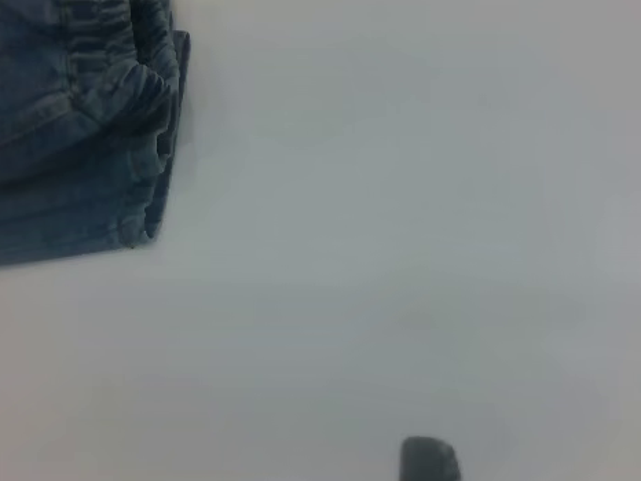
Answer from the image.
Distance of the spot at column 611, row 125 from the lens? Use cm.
54.6 cm

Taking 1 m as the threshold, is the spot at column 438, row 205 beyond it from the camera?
No

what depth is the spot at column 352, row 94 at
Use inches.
22.3 in

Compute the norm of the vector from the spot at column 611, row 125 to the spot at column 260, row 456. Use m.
0.312 m

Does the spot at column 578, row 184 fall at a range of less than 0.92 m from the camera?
Yes

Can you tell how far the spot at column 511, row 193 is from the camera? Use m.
0.516 m

